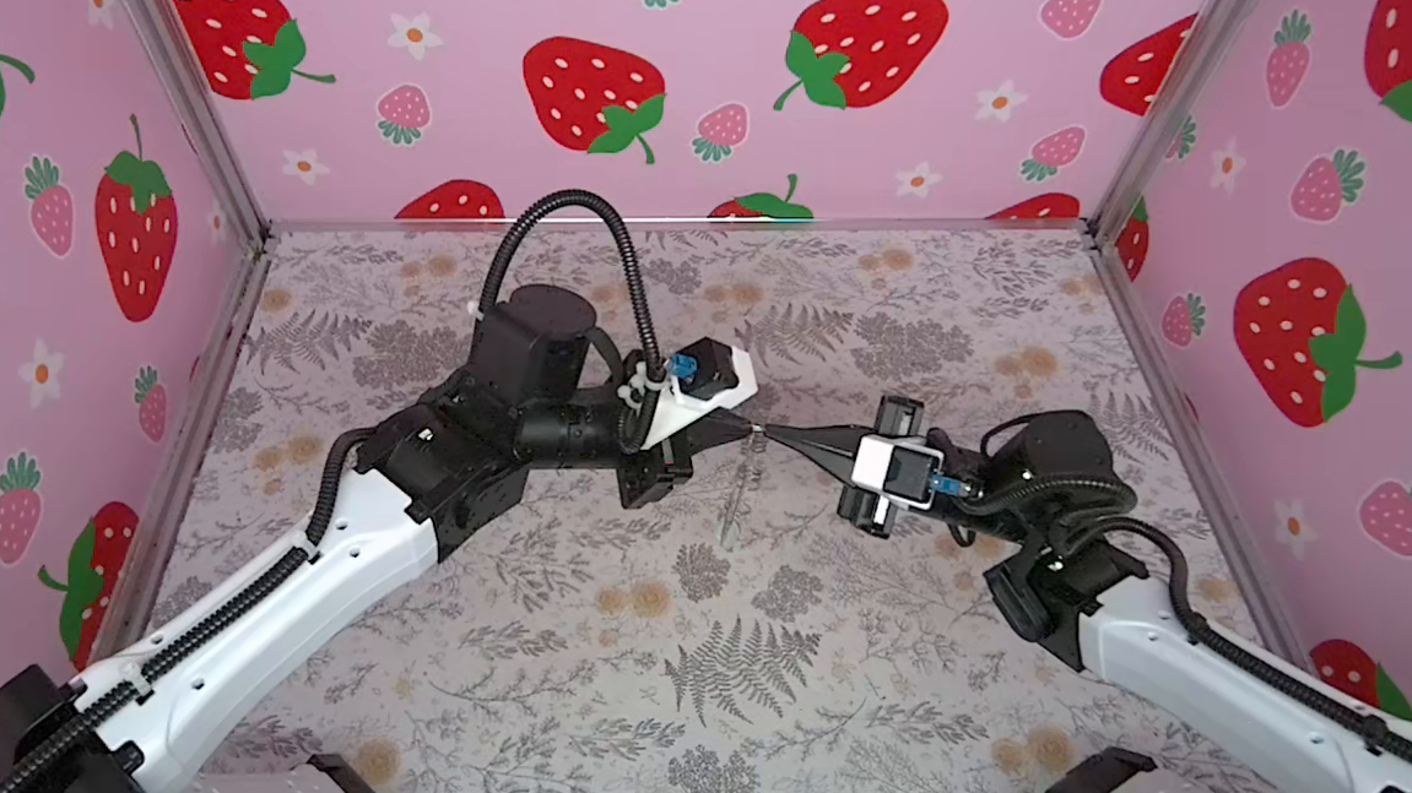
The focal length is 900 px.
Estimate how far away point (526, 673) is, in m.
0.865
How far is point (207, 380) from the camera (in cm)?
113.9
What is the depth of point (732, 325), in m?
1.140
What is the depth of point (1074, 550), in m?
0.628
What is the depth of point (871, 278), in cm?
118.6
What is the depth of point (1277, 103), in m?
0.949
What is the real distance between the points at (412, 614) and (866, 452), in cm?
53.9
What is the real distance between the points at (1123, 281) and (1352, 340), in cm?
40.8
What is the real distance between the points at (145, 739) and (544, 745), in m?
0.482
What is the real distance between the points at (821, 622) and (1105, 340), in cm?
53.8
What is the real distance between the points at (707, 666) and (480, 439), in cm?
44.5
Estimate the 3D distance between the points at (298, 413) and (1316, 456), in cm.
108.6
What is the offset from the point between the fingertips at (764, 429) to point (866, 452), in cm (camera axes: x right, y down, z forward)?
5.1, 0.2, -10.2
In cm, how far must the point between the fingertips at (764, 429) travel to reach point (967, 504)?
16.3
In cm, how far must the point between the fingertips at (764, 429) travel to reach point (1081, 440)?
21.4
